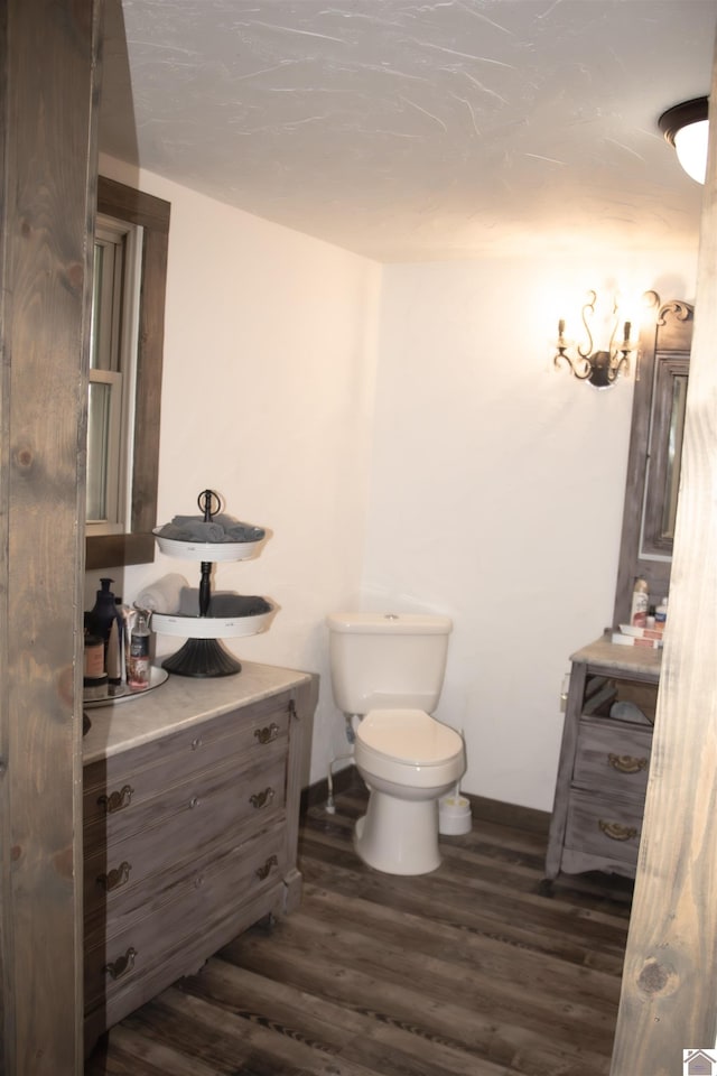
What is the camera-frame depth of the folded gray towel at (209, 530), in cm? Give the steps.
Edge pixels: (153, 531), (266, 531)
True size across the line of sight ≈ 33.7 cm
Apparent size = 266 − 153 = 113 px
Focal length ≈ 910 px
Depth = focal length × true size ÷ apparent size = 910 × 33.7 ÷ 113 = 271.4 cm
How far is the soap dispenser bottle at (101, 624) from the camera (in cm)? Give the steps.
Edge pixels: (109, 578), (105, 659)
True size across the line of sight ≈ 22.4 cm
Apparent size = √((109 − 105)² + (659 − 578)²) = 81 px
Depth = focal length × true size ÷ apparent size = 910 × 22.4 ÷ 81 = 251.7 cm
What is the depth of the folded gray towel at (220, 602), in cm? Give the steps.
Edge pixels: (179, 601), (273, 608)
True size across the line of sight ≈ 29.7 cm
Apparent size = √((273 − 179)² + (608 − 601)²) = 94 px
Depth = focal length × true size ÷ apparent size = 910 × 29.7 ÷ 94 = 287.5 cm
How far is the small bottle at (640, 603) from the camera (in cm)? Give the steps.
Edge pixels: (642, 578), (637, 627)
True size across the line of sight ≈ 19.1 cm
Apparent size = √((642 − 637)² + (627 − 578)²) = 49 px
Depth = focal length × true size ÷ apparent size = 910 × 19.1 ÷ 49 = 354.7 cm
